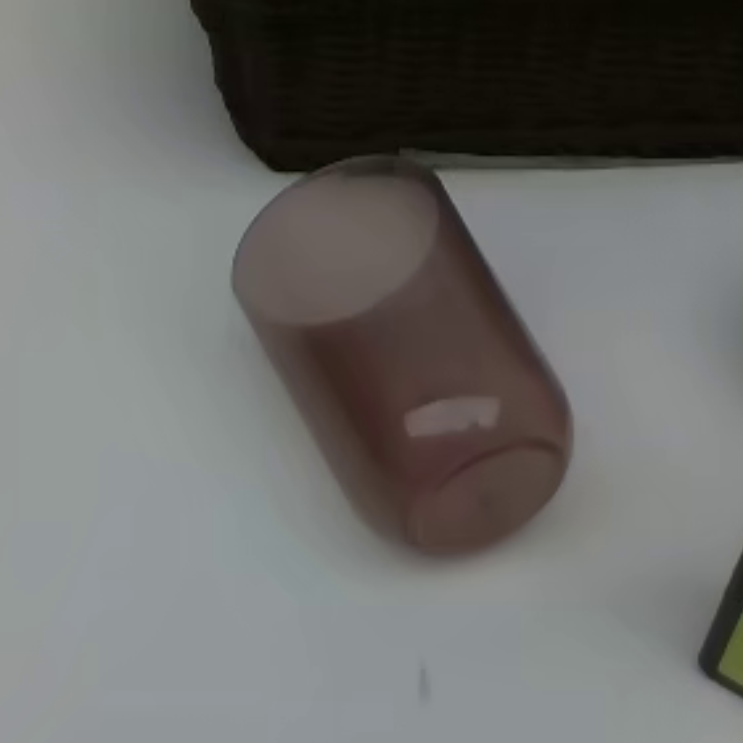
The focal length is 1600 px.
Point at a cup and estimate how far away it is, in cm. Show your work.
Pixel: (405, 392)
Edge pixels: (300, 179), (510, 534)
Apparent span = √((510 - 300)² + (534 - 179)²) = 412 px
True span ≈ 11.3 cm
Distance from the camera = focal length · true span / apparent span = 1600 · 11.3 / 412 = 43.9 cm
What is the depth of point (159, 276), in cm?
50.6
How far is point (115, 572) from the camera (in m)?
0.440
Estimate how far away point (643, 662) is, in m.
0.426
